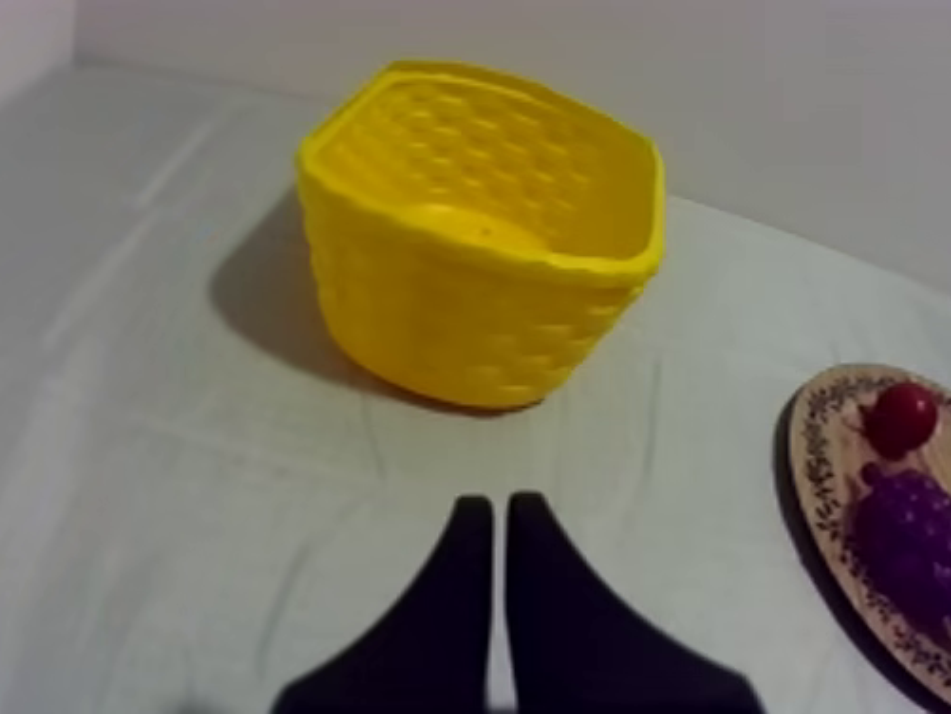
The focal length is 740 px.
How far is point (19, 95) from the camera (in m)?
0.56
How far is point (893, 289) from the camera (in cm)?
70.6
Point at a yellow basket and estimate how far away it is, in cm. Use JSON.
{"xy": [481, 188], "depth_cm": 54.0}
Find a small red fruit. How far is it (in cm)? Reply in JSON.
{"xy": [900, 420], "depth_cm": 45.9}
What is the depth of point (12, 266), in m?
0.40
